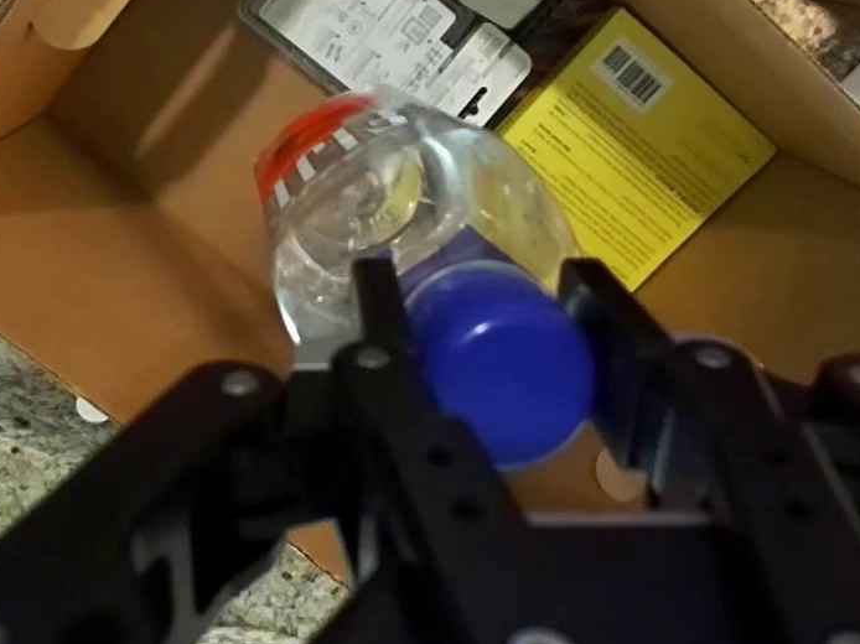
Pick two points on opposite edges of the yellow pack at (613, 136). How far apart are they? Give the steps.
Physical size ≈ 13.8 cm
Edges: (553, 79), (702, 221)
Apparent size = sqrt((702 - 553)^2 + (221 - 79)^2) = 206 px
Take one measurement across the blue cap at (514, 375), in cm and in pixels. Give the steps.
Physical size ≈ 3.5 cm
Edges: (439, 275), (565, 442)
Apparent size = sqrt((565 - 439)^2 + (442 - 275)^2) = 209 px
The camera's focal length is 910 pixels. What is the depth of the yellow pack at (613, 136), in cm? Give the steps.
Depth = focal length * physical size / apparent size = 910 * 13.8 / 206 = 61.0 cm
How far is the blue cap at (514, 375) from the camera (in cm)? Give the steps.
Depth = focal length * physical size / apparent size = 910 * 3.5 / 209 = 15.2 cm
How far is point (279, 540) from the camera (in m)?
0.12
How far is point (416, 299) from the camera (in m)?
0.16
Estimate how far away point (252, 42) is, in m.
0.61
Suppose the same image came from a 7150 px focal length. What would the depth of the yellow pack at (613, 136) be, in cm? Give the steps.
Depth = focal length * physical size / apparent size = 7150 * 13.8 / 206 = 479.0 cm
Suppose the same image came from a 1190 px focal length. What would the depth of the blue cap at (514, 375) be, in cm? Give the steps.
Depth = focal length * physical size / apparent size = 1190 * 3.5 / 209 = 19.9 cm
